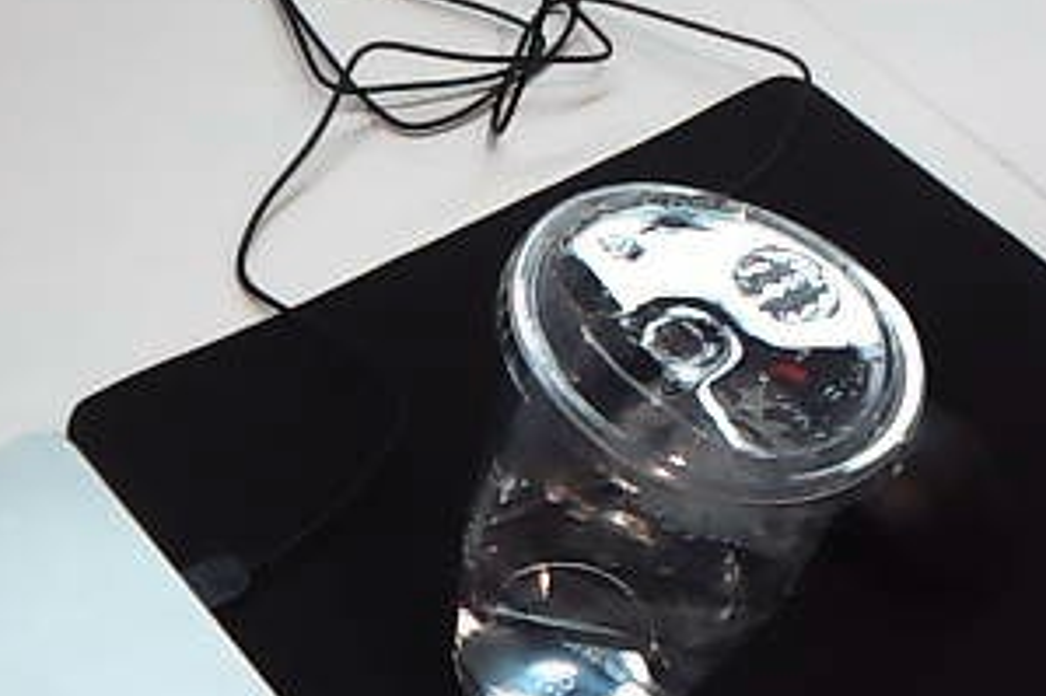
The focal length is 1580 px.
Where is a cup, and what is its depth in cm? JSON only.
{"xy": [711, 372], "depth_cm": 34.5}
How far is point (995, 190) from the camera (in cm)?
65.7
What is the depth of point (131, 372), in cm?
51.1
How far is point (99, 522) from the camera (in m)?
0.449
